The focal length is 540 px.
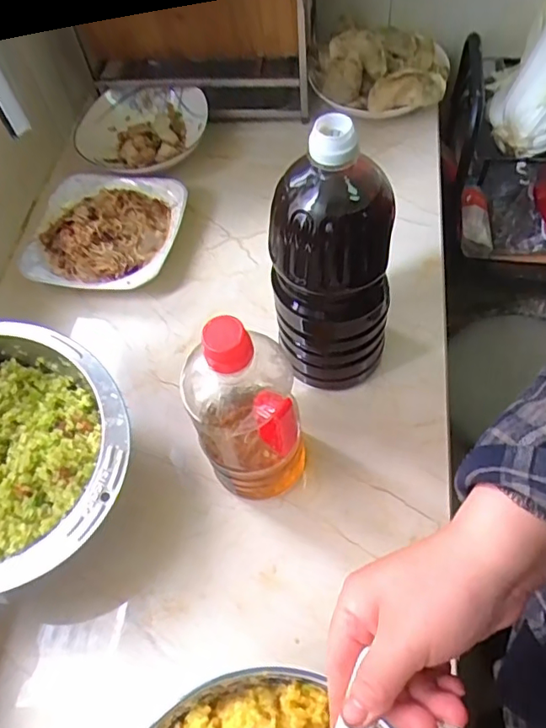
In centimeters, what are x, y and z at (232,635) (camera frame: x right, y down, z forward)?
(-3.6, 23.7, 47.0)

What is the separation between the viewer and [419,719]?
0.27 meters

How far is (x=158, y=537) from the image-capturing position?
0.52 m

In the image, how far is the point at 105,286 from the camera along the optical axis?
0.66 m

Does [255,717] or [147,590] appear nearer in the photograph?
[255,717]

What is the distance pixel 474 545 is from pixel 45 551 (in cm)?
32.8

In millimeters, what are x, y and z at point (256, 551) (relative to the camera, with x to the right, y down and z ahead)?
(-15, 175, 505)

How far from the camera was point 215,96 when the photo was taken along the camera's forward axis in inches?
33.34

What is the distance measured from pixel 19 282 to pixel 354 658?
0.63 m

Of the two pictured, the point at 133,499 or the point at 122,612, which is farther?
the point at 133,499

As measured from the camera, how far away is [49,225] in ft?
2.42

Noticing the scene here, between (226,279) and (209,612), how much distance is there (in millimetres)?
388

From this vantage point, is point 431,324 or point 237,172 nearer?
point 431,324

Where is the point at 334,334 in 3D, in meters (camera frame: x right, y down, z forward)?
(0.057, -0.027, 0.494)

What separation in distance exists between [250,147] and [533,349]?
0.60 meters

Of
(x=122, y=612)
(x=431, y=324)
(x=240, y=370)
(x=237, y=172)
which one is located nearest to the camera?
(x=240, y=370)

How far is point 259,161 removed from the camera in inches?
33.51

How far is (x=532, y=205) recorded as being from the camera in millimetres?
1017

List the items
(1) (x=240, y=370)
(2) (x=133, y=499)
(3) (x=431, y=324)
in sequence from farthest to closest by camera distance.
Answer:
(3) (x=431, y=324)
(2) (x=133, y=499)
(1) (x=240, y=370)

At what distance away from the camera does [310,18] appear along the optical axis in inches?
31.28

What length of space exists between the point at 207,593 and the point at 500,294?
33.84 inches

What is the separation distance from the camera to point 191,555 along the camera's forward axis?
508 millimetres

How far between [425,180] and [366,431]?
15.34 inches
